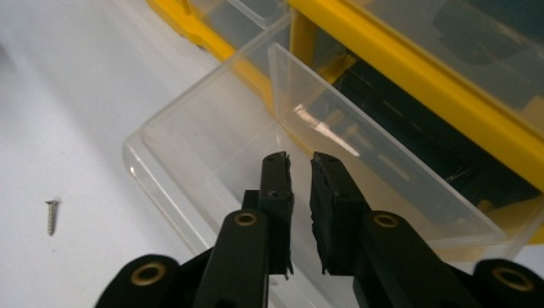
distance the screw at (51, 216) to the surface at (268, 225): 7.9 in.
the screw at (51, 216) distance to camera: 7.8 in.
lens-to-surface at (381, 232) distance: 2.6 in.
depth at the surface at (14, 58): 10.0 in.
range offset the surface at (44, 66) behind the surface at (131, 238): 2.2 in.
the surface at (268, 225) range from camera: 3.0 in.
